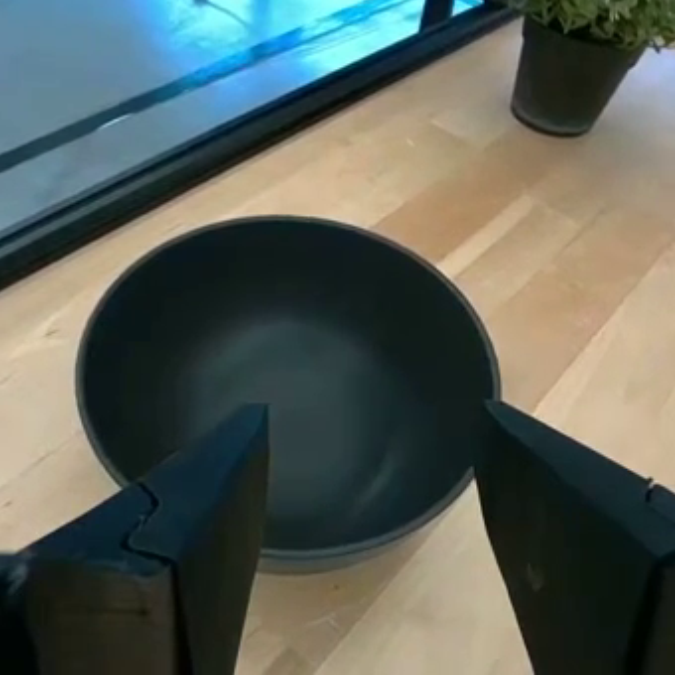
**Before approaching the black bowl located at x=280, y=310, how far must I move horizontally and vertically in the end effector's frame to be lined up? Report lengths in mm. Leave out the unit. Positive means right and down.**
(-27, 42)

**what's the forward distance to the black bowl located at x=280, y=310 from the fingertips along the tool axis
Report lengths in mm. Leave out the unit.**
189

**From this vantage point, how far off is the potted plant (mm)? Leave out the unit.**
375

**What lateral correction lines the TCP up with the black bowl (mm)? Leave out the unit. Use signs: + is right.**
-27

